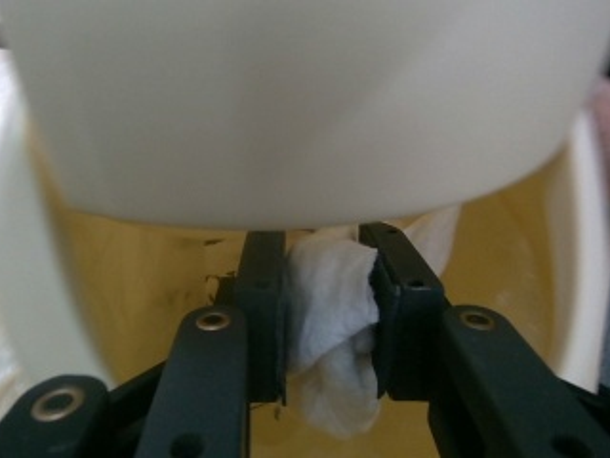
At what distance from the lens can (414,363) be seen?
0.082m

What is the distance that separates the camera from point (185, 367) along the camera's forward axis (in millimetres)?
58

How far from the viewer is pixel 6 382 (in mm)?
193

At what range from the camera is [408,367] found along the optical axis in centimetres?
8.2

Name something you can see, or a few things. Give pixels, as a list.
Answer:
- pale lid (305, 105)
- bin (134, 277)

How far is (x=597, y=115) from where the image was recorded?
257 millimetres

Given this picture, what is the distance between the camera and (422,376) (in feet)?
0.273
